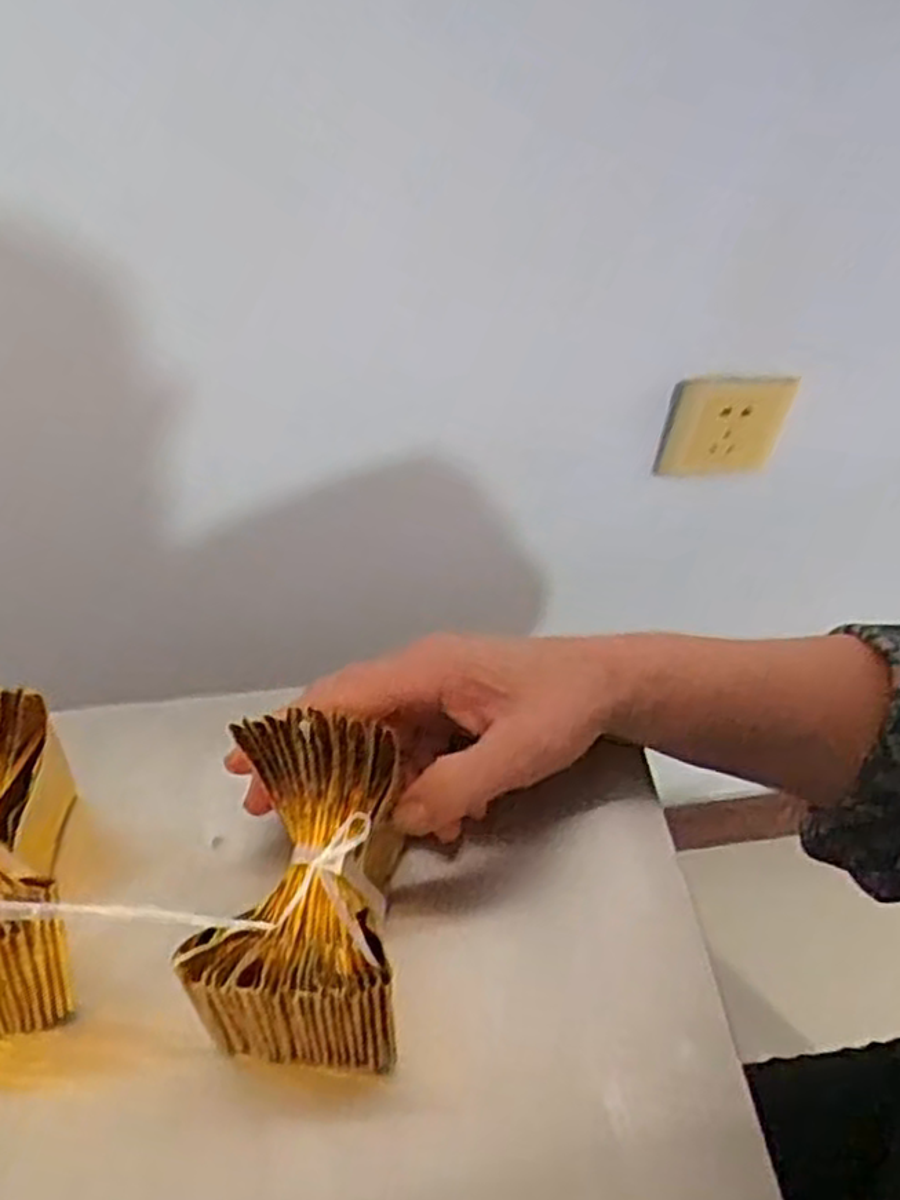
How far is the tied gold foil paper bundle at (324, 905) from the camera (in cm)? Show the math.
Opposite edges: (289, 709), (287, 1066)
Physical size ≈ 12.1 cm
Size in the image = √((289 - 287)² + (1066 - 709)²) = 357 px
Focal length ≈ 980 px
Depth = focal length · physical size / size in the image = 980 · 12.1 / 357 = 33.2 cm
